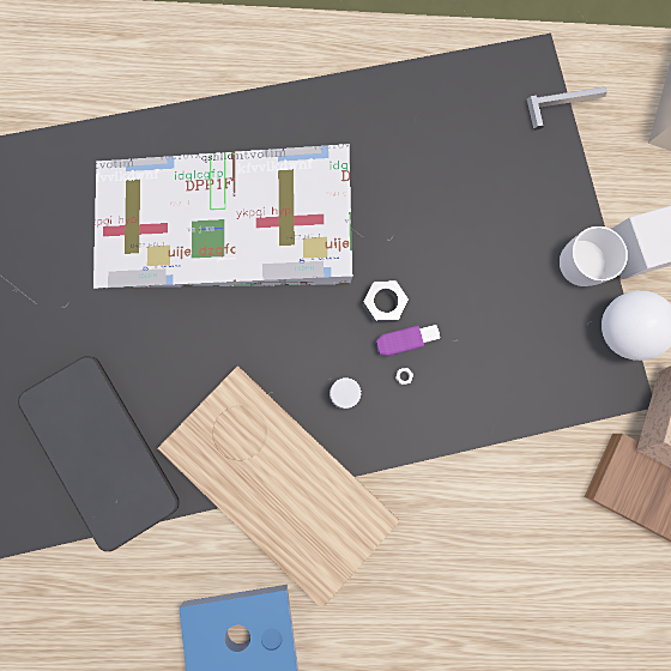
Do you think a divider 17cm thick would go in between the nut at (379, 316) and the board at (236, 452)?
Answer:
no
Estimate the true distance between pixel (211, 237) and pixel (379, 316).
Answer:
15cm
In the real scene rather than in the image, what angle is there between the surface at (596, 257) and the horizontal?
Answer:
1 degree
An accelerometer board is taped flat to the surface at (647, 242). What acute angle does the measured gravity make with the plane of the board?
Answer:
89 degrees
